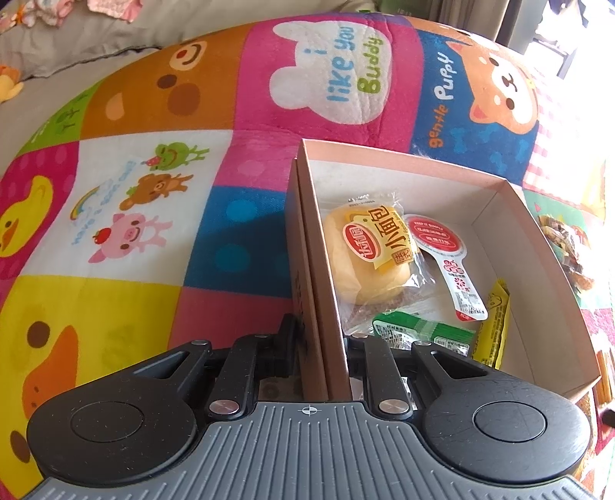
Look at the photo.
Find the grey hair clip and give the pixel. This image doesn't seem to have a grey hair clip in it.
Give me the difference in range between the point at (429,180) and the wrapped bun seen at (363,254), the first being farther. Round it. 0.04 m.
